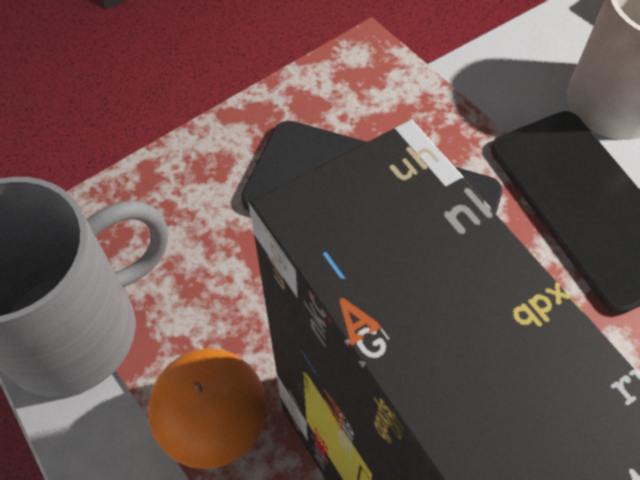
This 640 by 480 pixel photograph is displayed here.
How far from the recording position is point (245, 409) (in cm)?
35.2

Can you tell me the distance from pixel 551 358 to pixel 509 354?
11 mm

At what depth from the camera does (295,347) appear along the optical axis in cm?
26.8

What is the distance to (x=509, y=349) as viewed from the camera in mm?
193

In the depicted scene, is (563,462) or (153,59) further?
(153,59)

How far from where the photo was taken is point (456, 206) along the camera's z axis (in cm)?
21.7

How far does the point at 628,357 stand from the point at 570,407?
0.847 feet

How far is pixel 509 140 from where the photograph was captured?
0.49 metres

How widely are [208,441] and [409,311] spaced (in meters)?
0.18

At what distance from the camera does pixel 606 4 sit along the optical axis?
446 millimetres

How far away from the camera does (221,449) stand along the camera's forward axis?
0.35 meters

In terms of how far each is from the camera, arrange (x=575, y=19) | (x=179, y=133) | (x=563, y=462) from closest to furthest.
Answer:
(x=563, y=462), (x=179, y=133), (x=575, y=19)

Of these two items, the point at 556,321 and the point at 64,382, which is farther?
the point at 64,382

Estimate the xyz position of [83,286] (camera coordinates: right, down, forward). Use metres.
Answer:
(-0.113, 0.022, 0.341)

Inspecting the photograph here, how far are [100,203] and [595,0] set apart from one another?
41.4cm

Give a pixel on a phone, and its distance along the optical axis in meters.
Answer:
(579, 202), 0.460 meters

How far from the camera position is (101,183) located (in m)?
0.48

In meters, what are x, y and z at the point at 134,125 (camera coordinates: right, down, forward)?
(-0.337, -0.208, 1.297)
